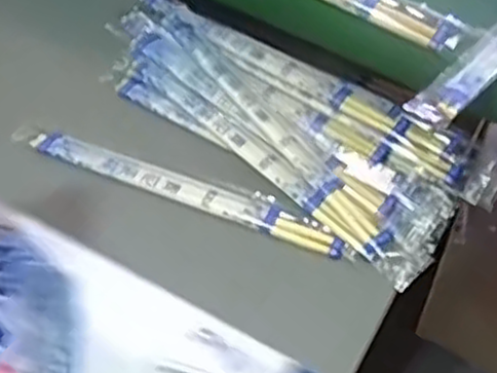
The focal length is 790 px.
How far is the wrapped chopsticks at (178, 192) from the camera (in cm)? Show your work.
Endpoints: (20, 128), (343, 245)
Real span ≈ 19.8 cm
Span in pixels = √((343 − 20)² + (245 − 128)²) = 344 px
Depth = focal length × real span ÷ span in pixels = 790 × 19.8 ÷ 344 = 45.5 cm
